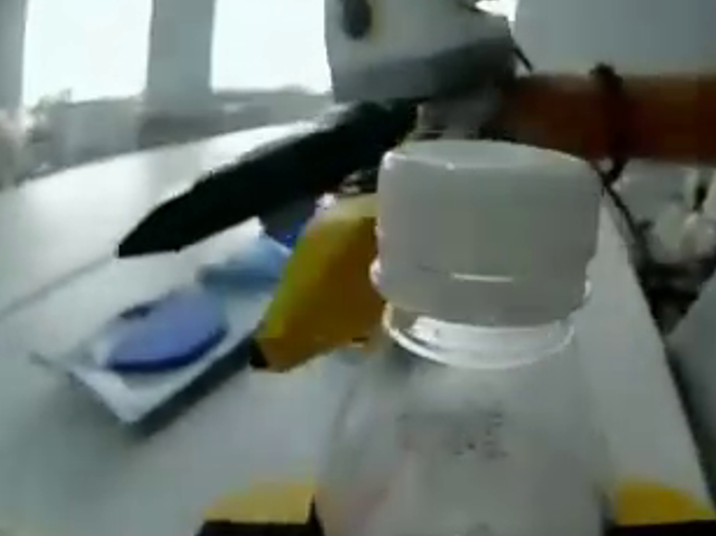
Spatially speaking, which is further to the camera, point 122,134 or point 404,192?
point 122,134

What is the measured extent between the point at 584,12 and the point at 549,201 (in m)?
2.421

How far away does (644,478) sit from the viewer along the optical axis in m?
0.216

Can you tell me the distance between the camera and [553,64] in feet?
6.761

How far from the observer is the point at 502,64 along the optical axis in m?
0.192

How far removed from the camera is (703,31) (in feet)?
5.564

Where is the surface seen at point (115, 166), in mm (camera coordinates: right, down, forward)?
(-599, -239, 1086)

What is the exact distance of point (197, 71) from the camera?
2787 millimetres

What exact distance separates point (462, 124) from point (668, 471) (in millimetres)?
215

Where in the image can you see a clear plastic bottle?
(453, 492)

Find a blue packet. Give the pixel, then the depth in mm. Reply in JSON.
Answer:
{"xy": [169, 341], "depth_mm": 332}

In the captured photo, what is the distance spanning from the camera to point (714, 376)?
0.872 ft

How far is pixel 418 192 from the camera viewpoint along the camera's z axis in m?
0.069

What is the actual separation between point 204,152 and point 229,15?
72.84 inches

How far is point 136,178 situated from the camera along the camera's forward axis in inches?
36.89

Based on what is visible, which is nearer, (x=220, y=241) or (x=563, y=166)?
(x=563, y=166)

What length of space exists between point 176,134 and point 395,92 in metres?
2.671

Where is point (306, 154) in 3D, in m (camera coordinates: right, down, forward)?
(-0.024, -0.050, 0.218)

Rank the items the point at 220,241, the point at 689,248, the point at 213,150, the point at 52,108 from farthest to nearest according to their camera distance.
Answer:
the point at 52,108 > the point at 689,248 > the point at 213,150 > the point at 220,241
